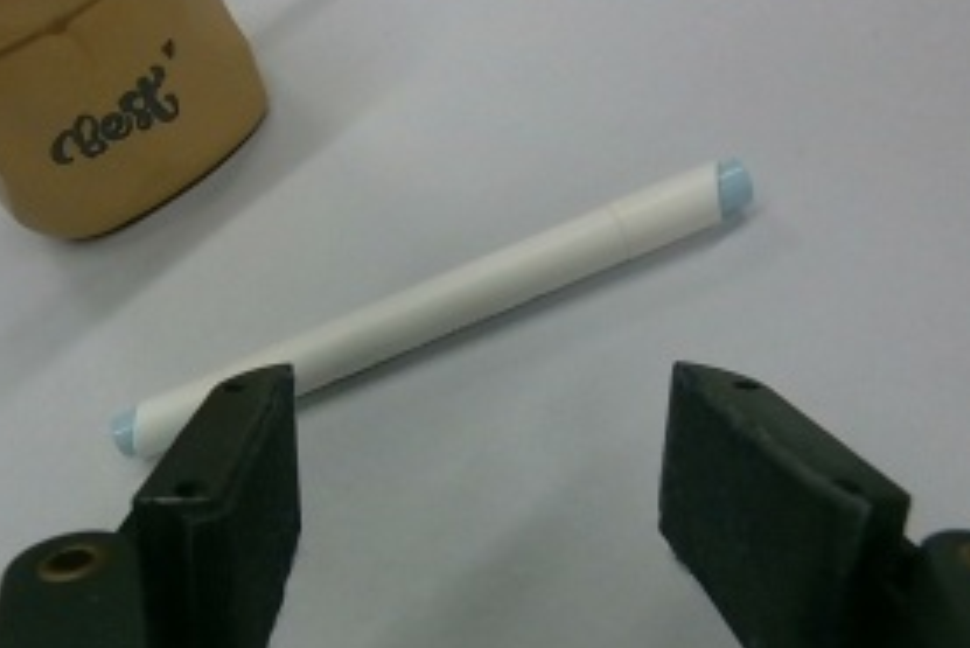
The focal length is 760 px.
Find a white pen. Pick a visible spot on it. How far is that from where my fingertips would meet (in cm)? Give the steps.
Where the fingertips would meet: at (488, 412), depth ≈ 11.2 cm
White pen: at (702, 197), depth ≈ 15.3 cm
Forward = object depth - fingertip depth = 15.3 - 11.2 = 4.1 cm
Right of the fingertips ≈ 4.7 cm
Down from the fingertips ≈ -4.1 cm
Total distance = sqrt(forward^2 + right^2 + down^2) = sqrt(4.1^2 + 4.7^2 + (-4.1)^2) = 7.5 cm
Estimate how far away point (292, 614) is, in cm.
14.7
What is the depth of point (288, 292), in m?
0.18
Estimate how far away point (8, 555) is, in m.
0.17
